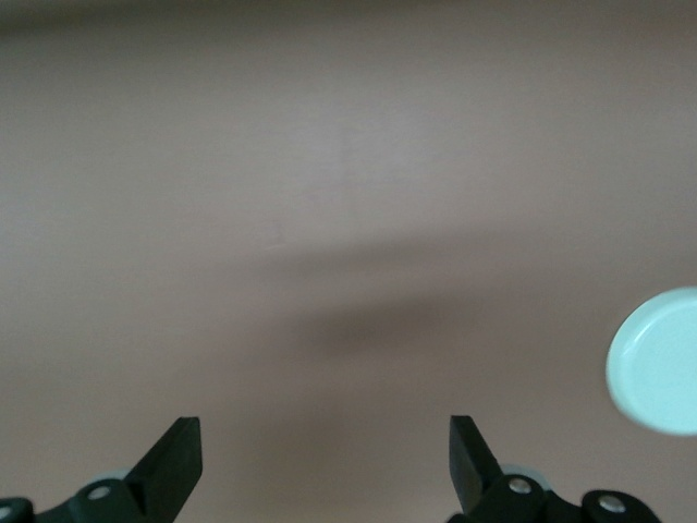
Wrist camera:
Give a pixel on a green plate, and its distance along the optical axis in centimeters. Answer: x=658, y=360, 49.0 cm
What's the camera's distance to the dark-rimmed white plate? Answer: Not in view
Relative to the camera, is pixel x=603, y=470 nearer than pixel x=394, y=43? Return a boolean. Answer: False
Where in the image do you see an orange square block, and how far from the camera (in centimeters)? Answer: Orange square block not found
